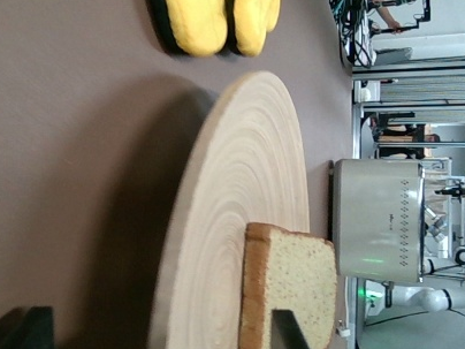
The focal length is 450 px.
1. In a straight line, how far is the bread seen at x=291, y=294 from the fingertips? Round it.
7 inches in a straight line.
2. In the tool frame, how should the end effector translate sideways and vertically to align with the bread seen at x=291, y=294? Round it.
It's 3 inches to the right and 2 inches down in the gripper's frame.
